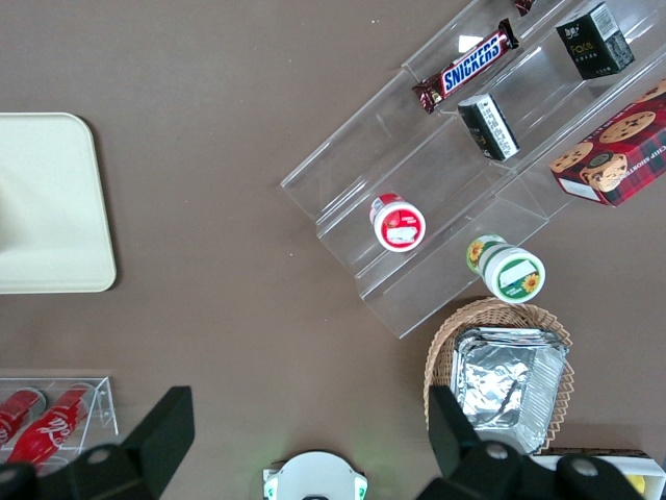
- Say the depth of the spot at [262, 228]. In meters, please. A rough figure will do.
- 0.61 meters.
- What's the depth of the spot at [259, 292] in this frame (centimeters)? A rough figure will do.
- 64 centimeters.
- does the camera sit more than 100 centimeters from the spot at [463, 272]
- No.
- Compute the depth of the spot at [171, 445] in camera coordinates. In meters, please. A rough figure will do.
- 0.12 meters.
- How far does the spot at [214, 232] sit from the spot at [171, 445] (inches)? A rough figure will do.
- 20 inches.
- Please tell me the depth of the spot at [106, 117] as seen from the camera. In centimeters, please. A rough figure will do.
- 56 centimeters.
